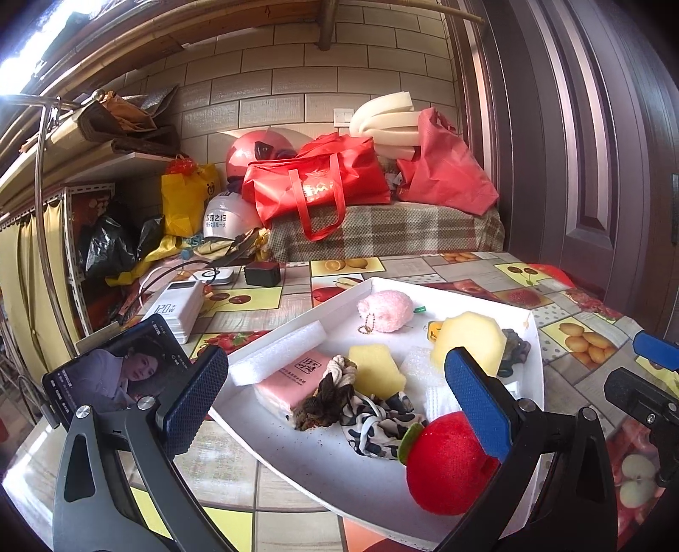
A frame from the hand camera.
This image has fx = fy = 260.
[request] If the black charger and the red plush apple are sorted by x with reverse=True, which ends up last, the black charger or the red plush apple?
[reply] the black charger
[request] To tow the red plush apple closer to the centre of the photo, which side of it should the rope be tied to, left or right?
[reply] left
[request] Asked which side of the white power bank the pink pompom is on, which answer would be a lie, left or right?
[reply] left
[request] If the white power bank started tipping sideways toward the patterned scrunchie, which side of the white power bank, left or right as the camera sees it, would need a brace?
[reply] right
